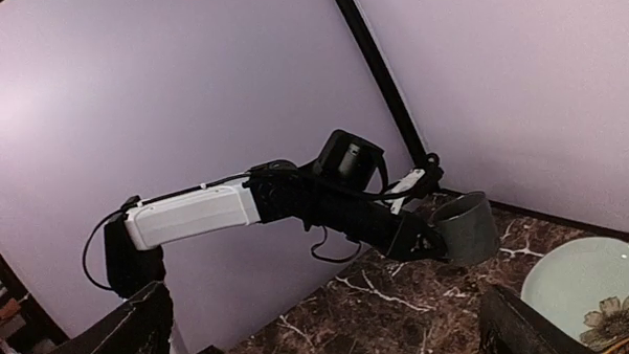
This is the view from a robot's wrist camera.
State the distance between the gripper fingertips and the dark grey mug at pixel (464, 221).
16.0 inches

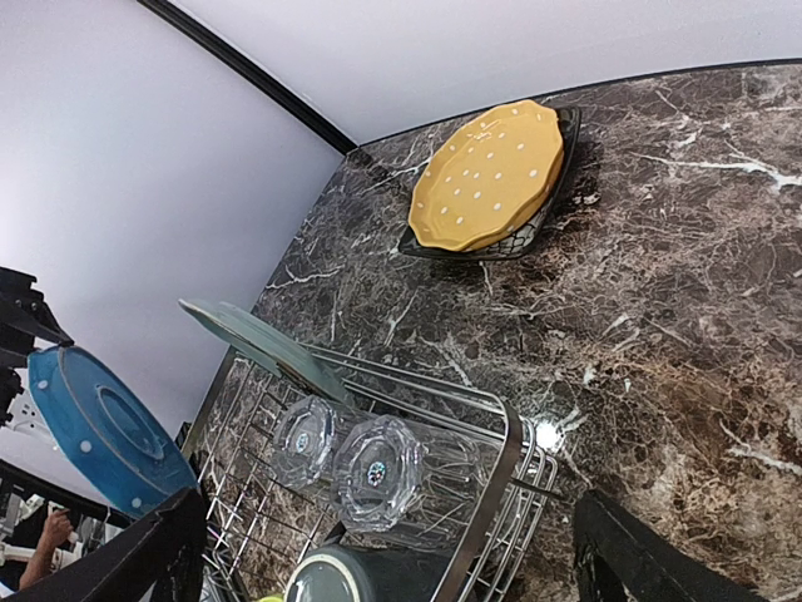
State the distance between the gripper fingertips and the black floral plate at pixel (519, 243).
12.0 inches

